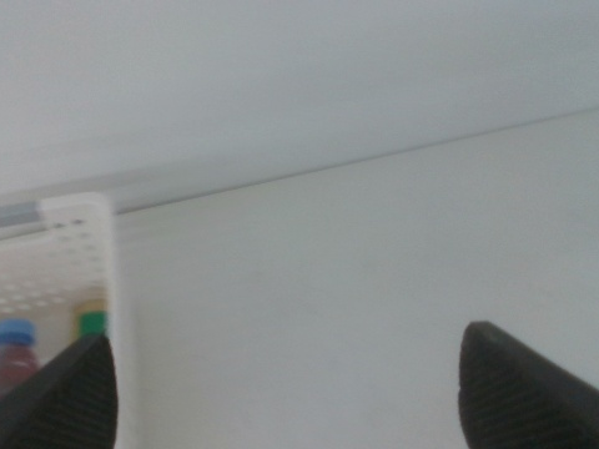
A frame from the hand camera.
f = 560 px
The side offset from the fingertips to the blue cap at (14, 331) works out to 20.4 centimetres to the left.
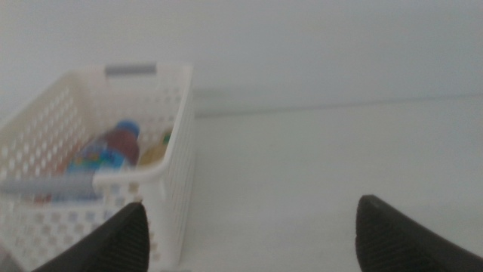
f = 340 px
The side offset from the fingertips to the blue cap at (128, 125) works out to 16.1 centimetres to the left.
